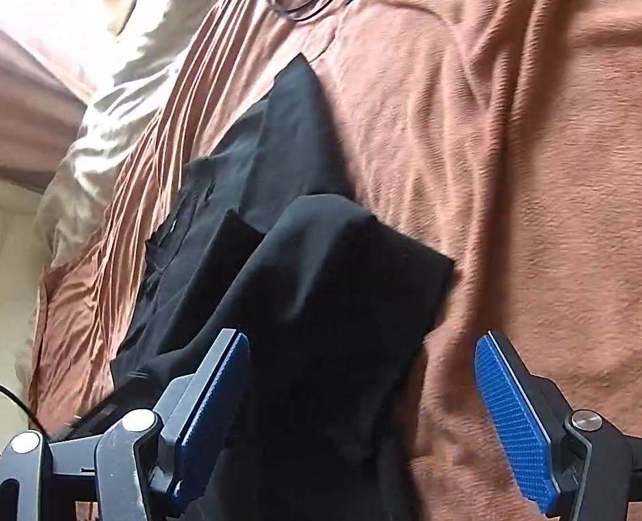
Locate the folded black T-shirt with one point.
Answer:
[339, 286]

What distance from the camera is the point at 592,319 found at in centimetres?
13.6

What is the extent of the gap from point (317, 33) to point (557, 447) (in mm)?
422

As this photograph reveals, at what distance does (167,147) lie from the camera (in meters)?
0.663

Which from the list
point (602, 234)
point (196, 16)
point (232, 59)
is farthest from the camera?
point (196, 16)

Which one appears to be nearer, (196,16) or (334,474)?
(334,474)

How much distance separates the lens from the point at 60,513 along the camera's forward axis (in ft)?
0.198

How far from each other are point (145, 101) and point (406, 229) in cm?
91.1

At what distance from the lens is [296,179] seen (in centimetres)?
30.6

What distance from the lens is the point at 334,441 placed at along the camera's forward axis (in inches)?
8.14

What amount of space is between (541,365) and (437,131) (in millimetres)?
138

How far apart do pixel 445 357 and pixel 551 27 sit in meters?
0.171

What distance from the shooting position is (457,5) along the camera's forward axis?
0.767 ft

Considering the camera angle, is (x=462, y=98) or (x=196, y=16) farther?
(x=196, y=16)

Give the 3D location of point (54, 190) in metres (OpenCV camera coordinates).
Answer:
(-0.933, -0.221, 1.286)

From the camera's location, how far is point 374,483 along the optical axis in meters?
0.187

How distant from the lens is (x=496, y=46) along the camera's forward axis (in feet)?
0.638

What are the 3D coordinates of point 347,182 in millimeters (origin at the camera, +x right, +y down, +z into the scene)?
(17, -51, 282)
